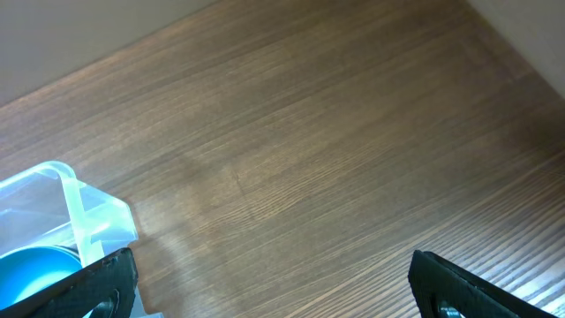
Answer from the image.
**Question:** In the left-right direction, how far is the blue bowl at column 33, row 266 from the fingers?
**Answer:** Left: 0.304 meters.

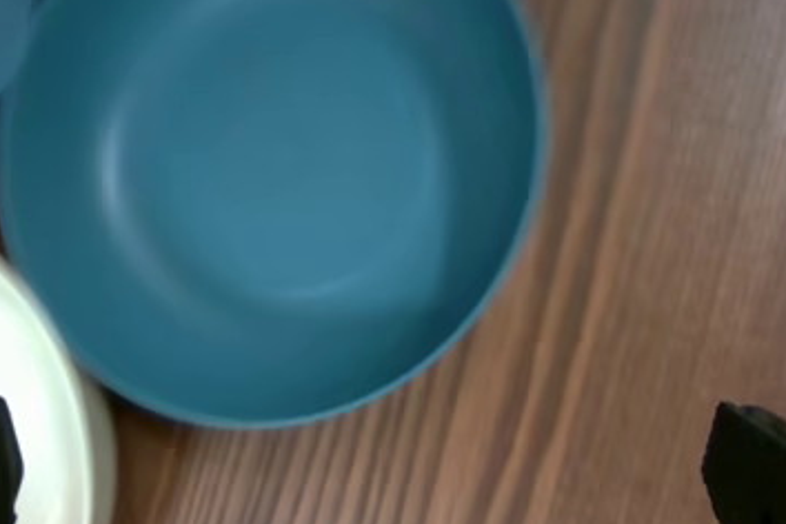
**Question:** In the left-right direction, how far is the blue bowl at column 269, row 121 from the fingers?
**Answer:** Left: 0.046 meters.

